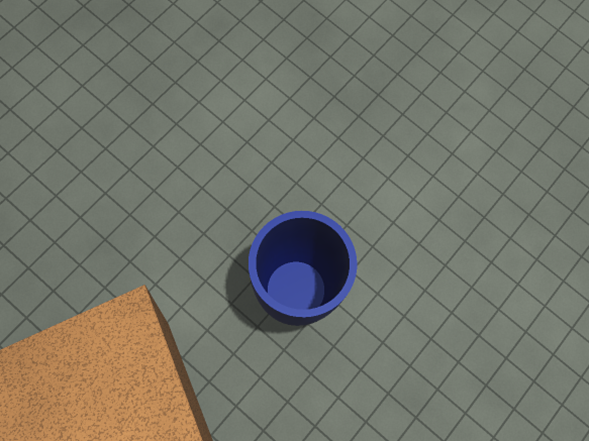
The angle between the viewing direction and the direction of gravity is 16 deg.
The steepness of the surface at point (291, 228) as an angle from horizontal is 89 deg.
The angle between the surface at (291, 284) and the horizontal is 0 deg.
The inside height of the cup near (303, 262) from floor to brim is 6.6 cm.
